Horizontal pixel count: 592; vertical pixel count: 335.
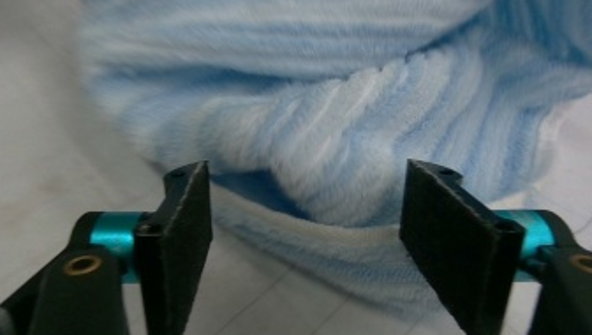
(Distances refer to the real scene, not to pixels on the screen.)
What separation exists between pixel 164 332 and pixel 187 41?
0.116 meters

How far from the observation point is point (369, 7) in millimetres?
144

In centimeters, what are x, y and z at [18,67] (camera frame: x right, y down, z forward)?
(-12.0, -4.3, 15.7)

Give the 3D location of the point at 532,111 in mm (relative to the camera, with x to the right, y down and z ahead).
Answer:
(94, -22, 159)

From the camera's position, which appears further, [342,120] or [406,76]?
[406,76]

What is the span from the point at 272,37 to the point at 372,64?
0.041 metres

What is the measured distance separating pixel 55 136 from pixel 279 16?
3.76 inches

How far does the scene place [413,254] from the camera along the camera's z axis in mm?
96

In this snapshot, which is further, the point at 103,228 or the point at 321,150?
the point at 321,150

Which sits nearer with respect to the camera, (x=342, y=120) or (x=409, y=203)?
(x=409, y=203)

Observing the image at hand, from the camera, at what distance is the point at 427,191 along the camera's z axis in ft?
0.306

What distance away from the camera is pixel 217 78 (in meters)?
0.156

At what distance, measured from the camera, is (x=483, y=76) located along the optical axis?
6.55 inches

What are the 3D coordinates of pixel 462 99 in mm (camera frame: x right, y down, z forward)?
(65, -27, 157)

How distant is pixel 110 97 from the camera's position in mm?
143

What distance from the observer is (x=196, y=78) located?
15.6cm

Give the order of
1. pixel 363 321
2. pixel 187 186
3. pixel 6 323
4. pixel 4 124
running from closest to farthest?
pixel 6 323, pixel 187 186, pixel 363 321, pixel 4 124

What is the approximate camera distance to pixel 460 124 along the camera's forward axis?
153mm

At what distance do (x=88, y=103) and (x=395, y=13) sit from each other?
12.2cm

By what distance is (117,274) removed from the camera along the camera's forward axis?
0.202 feet

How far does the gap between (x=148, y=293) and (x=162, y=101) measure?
96 mm

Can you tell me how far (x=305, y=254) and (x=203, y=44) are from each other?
9.3 cm

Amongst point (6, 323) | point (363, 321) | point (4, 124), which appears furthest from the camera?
point (4, 124)
